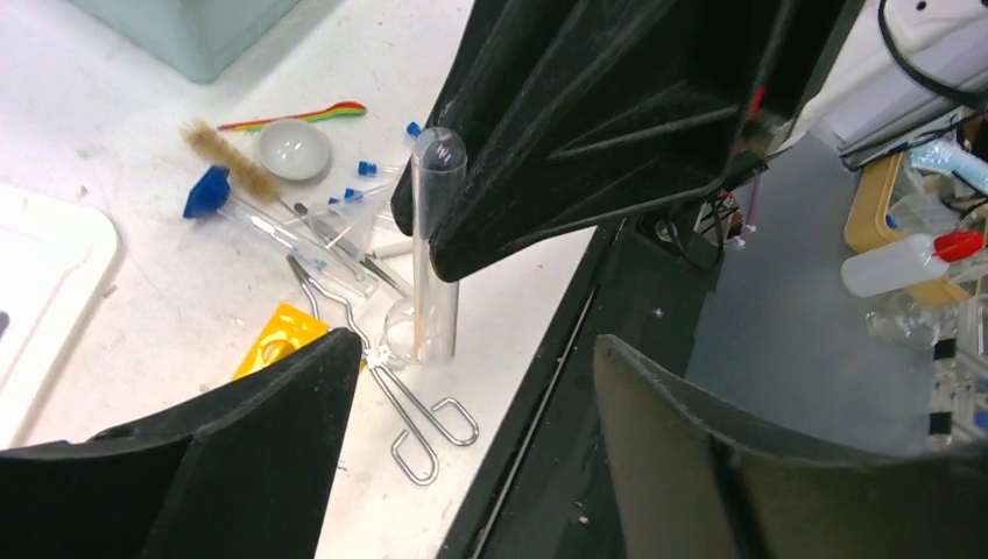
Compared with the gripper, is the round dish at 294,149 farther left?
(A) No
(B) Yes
(B)
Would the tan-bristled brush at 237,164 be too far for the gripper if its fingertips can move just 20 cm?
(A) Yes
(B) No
(A)
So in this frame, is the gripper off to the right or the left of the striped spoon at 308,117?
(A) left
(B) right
(B)
